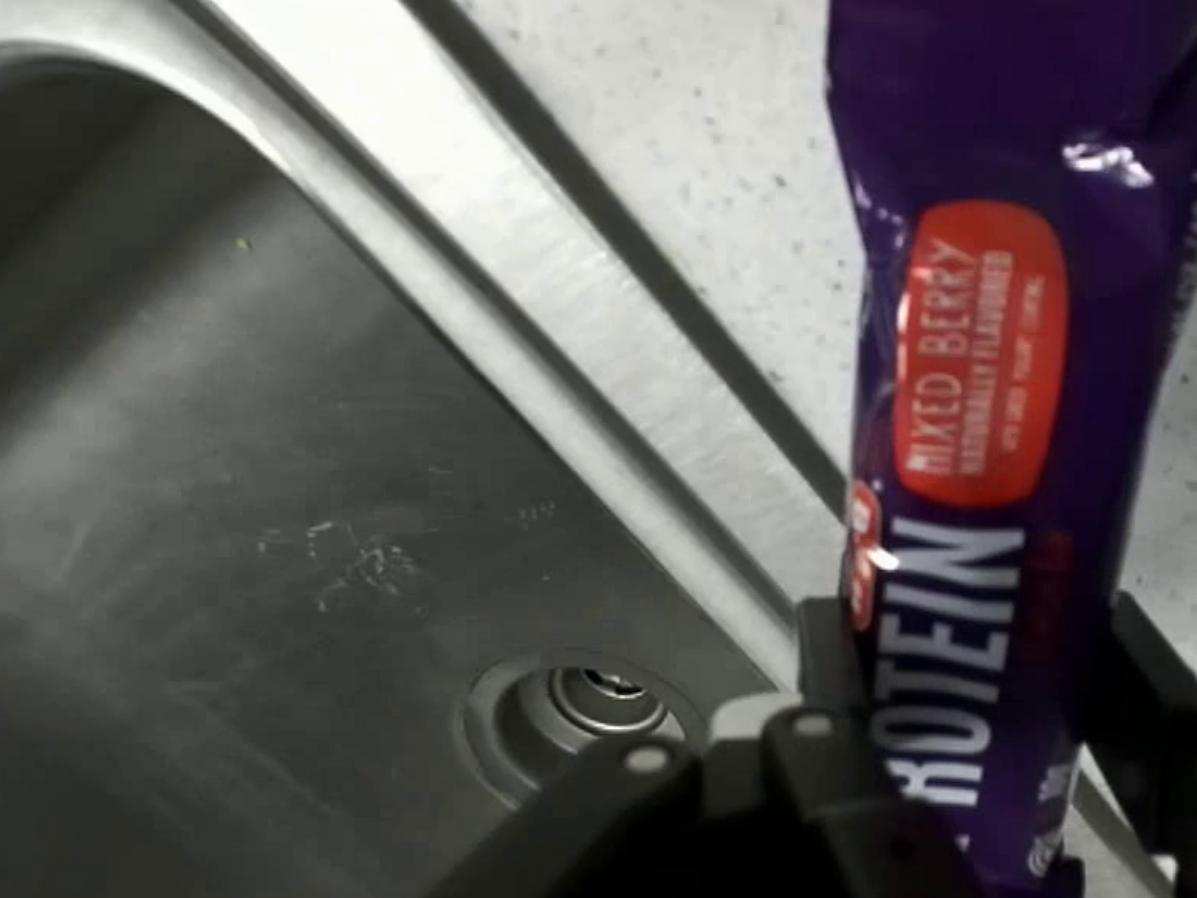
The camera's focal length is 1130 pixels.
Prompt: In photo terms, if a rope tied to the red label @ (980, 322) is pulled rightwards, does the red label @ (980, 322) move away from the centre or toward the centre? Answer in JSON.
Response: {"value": "away from the centre"}

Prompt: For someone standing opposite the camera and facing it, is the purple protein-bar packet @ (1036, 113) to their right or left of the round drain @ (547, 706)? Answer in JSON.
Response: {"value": "left"}

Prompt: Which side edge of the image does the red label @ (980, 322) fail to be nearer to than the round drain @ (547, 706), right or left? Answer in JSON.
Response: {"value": "left"}

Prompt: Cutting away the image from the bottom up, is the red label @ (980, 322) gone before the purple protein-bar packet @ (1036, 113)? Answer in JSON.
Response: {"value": "yes"}

